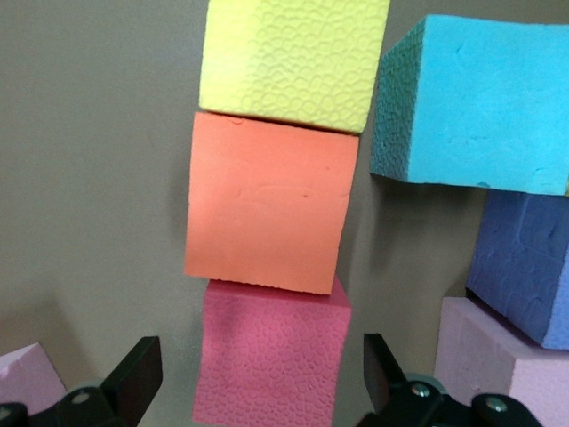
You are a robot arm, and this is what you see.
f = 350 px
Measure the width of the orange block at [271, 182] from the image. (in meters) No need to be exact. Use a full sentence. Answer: To fit around the orange block at [271, 182], the fingers should spread 0.05 meters.
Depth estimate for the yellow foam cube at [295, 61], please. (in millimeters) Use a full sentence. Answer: Looking through the camera, the yellow foam cube at [295, 61] is about 109 millimeters away.
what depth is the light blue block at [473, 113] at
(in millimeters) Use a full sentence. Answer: The distance between the lens and the light blue block at [473, 113] is 122 millimeters.
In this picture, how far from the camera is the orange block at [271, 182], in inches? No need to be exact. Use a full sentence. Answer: The orange block at [271, 182] has a depth from the camera of 5 inches.
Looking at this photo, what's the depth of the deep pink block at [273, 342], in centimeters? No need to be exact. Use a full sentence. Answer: From the viewpoint of this photo, the deep pink block at [273, 342] is 13 centimeters away.
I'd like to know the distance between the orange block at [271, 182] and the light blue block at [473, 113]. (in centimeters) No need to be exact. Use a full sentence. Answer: distance from the orange block at [271, 182] to the light blue block at [473, 113] is roughly 8 centimeters
